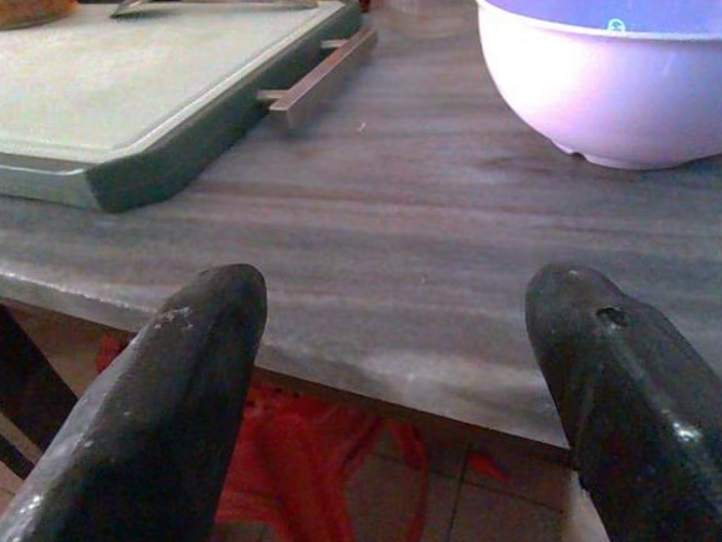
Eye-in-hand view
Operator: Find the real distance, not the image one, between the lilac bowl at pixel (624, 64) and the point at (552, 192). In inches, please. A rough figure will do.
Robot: about 2 in
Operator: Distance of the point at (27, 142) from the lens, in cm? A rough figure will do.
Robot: about 24 cm
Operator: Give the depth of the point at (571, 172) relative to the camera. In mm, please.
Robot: about 211 mm
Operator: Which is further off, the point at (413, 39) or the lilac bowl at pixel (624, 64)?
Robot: the point at (413, 39)
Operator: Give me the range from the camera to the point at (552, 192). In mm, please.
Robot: about 202 mm
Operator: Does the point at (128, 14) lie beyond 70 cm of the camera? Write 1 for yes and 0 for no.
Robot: 0
